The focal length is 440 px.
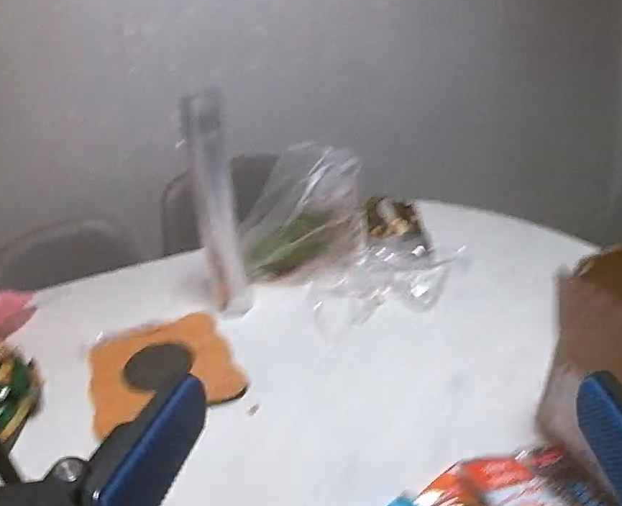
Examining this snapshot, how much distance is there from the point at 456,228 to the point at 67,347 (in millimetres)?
686

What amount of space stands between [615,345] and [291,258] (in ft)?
1.576

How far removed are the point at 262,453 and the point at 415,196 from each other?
118.1 centimetres

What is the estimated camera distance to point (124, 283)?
0.719m

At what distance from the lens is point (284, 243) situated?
0.621m

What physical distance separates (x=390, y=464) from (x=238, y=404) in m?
0.175

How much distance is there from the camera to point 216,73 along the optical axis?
106.1 cm

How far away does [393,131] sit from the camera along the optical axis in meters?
1.307

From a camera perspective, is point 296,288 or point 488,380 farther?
point 296,288

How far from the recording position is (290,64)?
1.119 meters

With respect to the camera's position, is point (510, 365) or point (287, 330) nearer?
point (510, 365)

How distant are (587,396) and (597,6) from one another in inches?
78.75

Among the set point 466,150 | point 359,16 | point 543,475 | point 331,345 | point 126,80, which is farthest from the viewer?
point 466,150

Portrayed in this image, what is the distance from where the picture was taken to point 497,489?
0.280m

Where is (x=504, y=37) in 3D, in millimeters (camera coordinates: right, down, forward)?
(645, -759, 1291)

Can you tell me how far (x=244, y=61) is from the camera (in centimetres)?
107.5

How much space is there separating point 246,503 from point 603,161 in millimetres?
2104

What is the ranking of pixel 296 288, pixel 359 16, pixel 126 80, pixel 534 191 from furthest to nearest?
pixel 534 191 > pixel 359 16 > pixel 126 80 > pixel 296 288

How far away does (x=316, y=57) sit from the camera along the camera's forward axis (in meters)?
1.134

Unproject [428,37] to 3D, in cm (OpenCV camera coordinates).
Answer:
(34.3, -67.1, 121.2)

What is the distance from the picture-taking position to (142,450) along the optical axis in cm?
8.3

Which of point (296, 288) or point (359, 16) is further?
point (359, 16)

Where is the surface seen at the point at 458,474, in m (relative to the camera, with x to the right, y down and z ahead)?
(0.113, 0.182, 0.312)
